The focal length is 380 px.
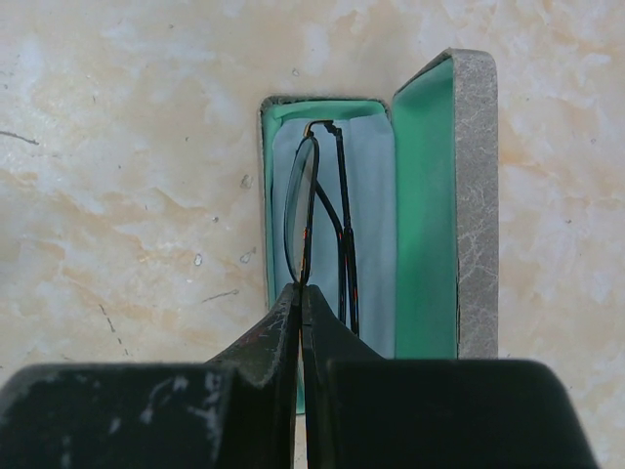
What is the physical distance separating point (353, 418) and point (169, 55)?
0.656ft

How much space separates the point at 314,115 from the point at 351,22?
58 millimetres

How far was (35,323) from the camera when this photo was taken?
185 mm

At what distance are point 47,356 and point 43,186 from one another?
8.4cm

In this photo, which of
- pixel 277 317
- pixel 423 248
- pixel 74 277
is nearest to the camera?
pixel 277 317

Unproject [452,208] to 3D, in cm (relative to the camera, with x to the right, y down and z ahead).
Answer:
(4.9, -1.0, 13.3)

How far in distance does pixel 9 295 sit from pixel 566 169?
313 millimetres

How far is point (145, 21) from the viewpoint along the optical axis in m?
0.182

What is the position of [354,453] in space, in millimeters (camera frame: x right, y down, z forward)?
(3, 17, 30)

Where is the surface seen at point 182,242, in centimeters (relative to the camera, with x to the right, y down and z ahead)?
(-6.6, 0.3, 19.4)

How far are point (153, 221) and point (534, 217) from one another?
0.217m

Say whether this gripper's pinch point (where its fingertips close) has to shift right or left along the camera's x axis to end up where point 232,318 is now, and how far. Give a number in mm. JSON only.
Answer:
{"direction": "left", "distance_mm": 38}

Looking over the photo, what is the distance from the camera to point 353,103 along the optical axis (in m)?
0.188

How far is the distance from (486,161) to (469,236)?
2.6cm

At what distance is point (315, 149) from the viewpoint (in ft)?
0.581

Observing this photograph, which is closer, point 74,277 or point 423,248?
point 423,248

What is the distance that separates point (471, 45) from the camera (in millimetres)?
213

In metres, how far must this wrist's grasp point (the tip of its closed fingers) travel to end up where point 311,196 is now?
0.048

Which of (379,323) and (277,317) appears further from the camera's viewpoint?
(379,323)

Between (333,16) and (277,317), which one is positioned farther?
(333,16)

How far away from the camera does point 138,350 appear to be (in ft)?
0.640

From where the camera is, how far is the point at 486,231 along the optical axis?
0.131 meters

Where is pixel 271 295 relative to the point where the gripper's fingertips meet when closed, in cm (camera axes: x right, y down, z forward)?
(-1.8, 1.0, 5.3)

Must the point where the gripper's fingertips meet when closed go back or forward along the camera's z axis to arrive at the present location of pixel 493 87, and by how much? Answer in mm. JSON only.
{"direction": "back", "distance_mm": 22}

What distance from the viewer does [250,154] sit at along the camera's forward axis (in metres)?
0.197

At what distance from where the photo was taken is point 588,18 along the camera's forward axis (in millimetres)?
224

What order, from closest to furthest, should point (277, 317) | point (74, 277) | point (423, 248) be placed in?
point (277, 317) < point (423, 248) < point (74, 277)
